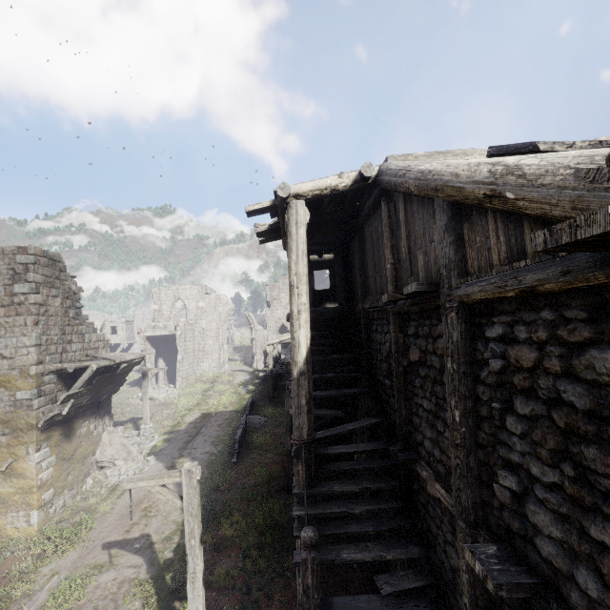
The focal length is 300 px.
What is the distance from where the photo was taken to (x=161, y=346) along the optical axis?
34.1 metres

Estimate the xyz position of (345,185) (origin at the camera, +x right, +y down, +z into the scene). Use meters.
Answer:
(0.89, -2.64, 6.73)

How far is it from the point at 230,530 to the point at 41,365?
9937 millimetres

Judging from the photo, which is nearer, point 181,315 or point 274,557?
point 274,557

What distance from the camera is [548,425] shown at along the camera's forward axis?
2.64 meters

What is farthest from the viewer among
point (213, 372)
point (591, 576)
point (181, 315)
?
point (181, 315)

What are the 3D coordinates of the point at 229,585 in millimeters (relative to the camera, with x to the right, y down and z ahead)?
(-2236, 8283, 9000)

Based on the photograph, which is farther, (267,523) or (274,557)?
(267,523)

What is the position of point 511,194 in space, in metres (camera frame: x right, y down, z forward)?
(1.92, -1.02, 2.84)

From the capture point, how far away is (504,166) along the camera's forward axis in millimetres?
3023

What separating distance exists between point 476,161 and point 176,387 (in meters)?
32.2

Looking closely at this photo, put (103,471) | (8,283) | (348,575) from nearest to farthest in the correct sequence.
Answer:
(348,575) < (8,283) < (103,471)

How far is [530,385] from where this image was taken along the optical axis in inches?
111

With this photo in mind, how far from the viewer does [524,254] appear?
2.93 metres

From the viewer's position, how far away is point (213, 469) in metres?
14.6

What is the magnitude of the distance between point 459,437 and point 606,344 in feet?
7.04

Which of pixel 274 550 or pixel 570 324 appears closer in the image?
pixel 570 324

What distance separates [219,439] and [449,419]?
17.8 m

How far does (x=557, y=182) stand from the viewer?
236 cm

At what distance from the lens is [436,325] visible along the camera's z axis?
15.6 feet

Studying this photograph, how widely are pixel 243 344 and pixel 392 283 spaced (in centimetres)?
4817

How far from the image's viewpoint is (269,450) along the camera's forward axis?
17.2 metres

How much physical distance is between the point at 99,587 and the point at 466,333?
1267cm
